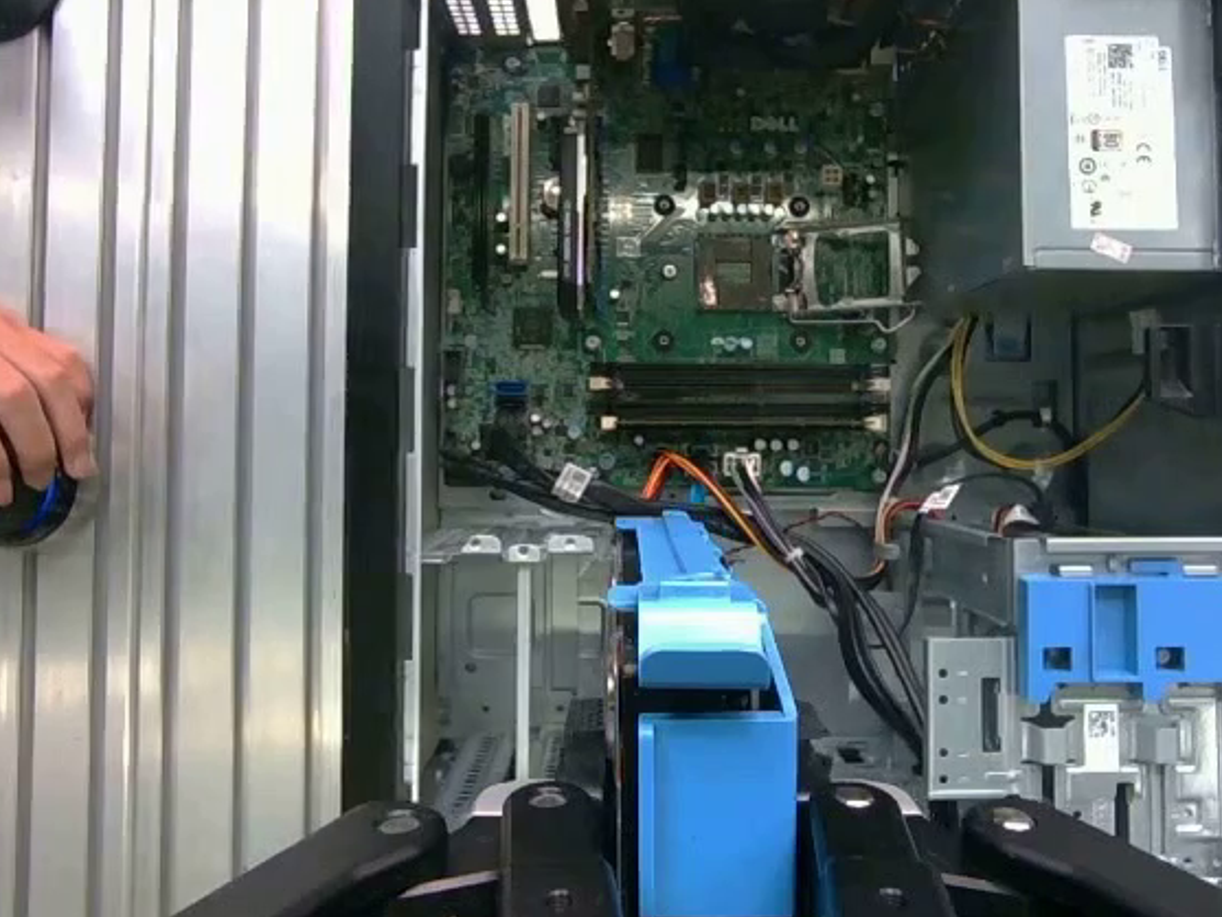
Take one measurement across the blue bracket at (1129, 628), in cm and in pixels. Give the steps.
Physical size ≈ 4.3 cm
Edge pixels: (1128, 567), (1130, 683)
Size in the image = √((1130 - 1128)² + (683 - 567)²) = 116 px
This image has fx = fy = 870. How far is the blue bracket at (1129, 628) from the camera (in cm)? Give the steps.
Distance = focal length · physical size / size in the image = 870 · 4.3 / 116 = 32.2 cm
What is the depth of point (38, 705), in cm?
48.0
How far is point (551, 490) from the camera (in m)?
0.41
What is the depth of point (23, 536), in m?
0.46
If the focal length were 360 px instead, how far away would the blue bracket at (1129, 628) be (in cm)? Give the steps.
Distance = focal length · physical size / size in the image = 360 · 4.3 / 116 = 13.3 cm
